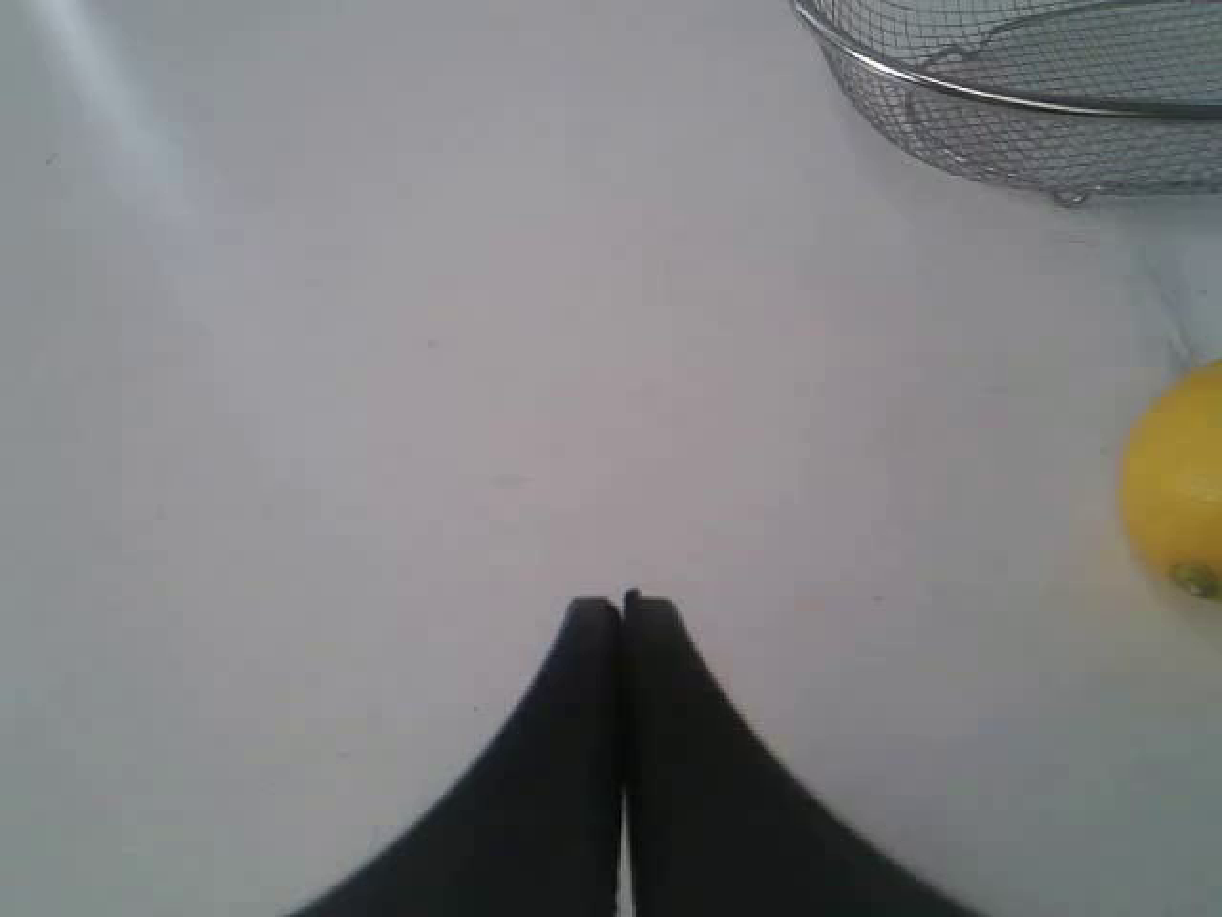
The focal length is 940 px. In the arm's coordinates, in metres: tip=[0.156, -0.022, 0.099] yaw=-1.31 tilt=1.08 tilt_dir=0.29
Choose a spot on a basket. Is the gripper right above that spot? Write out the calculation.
Basket: at (1066, 100)
Where the gripper would land: (644, 892)
Offset right in the image ≈ 0.124 m
Offset up in the image ≈ 0.185 m
Image right, in the arm's axes = (cos(yaw), sin(yaw)) = (cos(-1.31), sin(-1.31)) = (0.258, -0.966)
Image up, in the arm's axes = (-sin(yaw), cos(yaw)) = (0.966, 0.258)
Move = offset right * image right + offset up * image up = 0.124 * (0.258, -0.966) + 0.185 * (0.966, 0.258) = (0.211, -0.072) m
Goal = tip + move = (0.156, -0.022) + (0.211, -0.072) = (0.367, -0.094) m
Length of the move = sqrt(0.211^2 + (-0.072)^2) = 0.223 m
Lined up (within 0.02 m)? 0.223 >= 0.02, so no
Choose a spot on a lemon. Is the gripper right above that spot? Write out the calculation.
Lemon: at (1173, 457)
Where the gripper would land: (644, 892)
Offset right in the image ≈ 0.119 m
Offset up in the image ≈ 0.075 m
Image right, in the arm's axes = (cos(yaw), sin(yaw)) = (cos(-1.31), sin(-1.31)) = (0.258, -0.966)
Image up, in the arm's axes = (-sin(yaw), cos(yaw)) = (0.966, 0.258)
Move = offset right * image right + offset up * image up = 0.119 * (0.258, -0.966) + 0.075 * (0.966, 0.258) = (0.103, -0.096) m
Goal = tip + move = (0.156, -0.022) + (0.103, -0.096) = (0.259, -0.118) m
Length of the move = sqrt(0.103^2 + (-0.096)^2) = 0.141 m
Lined up (within 0.02 m)? 0.141 >= 0.02, so no
